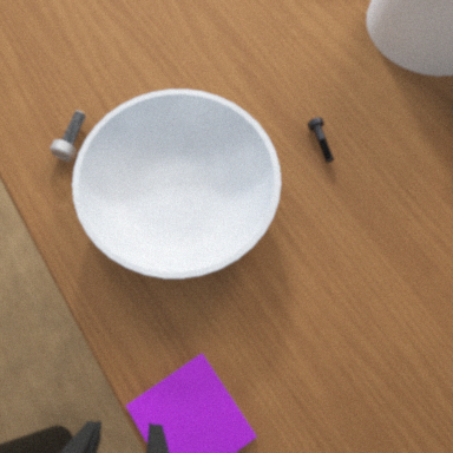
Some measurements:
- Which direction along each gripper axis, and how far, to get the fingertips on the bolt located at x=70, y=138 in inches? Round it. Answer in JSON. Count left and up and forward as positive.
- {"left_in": 2, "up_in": 5, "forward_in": 5}
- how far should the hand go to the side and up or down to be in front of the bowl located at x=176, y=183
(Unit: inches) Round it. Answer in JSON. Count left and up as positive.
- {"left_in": -1, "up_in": 3}
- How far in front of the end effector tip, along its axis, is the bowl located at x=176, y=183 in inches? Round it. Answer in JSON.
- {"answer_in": 5}
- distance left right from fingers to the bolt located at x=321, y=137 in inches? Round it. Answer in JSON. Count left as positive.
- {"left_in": -4}
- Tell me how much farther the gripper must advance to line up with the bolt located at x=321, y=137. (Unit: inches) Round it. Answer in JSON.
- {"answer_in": 5}
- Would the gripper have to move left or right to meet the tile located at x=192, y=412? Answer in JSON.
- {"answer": "right"}
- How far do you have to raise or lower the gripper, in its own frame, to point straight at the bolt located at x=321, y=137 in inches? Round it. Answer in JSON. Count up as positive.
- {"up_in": 5}
